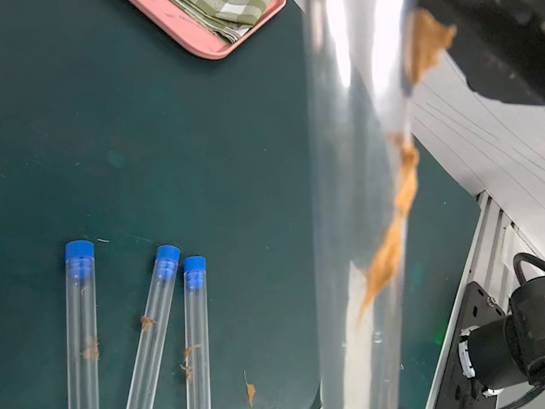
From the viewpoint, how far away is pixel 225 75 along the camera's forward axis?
442 mm

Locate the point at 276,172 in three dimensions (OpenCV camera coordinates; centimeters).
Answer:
(0.8, -3.0, 40.8)

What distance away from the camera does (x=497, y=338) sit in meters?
0.358

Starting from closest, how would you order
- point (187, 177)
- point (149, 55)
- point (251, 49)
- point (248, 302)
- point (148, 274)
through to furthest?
1. point (148, 274)
2. point (248, 302)
3. point (187, 177)
4. point (149, 55)
5. point (251, 49)

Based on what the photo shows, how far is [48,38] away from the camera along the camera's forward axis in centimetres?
36.3

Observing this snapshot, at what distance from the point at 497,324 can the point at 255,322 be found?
0.247 m

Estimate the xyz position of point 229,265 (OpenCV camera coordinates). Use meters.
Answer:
(-0.031, 0.047, 0.335)

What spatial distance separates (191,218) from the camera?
34.0 cm

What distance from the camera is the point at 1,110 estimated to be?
316mm

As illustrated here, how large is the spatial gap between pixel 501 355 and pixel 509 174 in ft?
1.084

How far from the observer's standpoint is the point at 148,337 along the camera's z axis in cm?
28.1

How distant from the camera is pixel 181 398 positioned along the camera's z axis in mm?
271

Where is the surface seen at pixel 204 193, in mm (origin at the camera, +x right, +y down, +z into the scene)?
(-54, -8, 357)

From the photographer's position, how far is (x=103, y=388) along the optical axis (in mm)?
258

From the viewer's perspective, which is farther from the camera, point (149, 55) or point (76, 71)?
point (149, 55)

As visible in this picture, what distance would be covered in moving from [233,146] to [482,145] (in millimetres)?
405

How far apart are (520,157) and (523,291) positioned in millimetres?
315

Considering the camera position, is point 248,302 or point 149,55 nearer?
point 248,302

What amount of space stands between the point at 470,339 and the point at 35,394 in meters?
0.368

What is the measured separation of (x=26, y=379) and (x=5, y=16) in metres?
0.258

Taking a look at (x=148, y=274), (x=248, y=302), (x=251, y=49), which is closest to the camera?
(x=148, y=274)

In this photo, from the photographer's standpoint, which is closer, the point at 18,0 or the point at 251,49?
the point at 18,0

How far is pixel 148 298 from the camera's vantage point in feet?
0.962
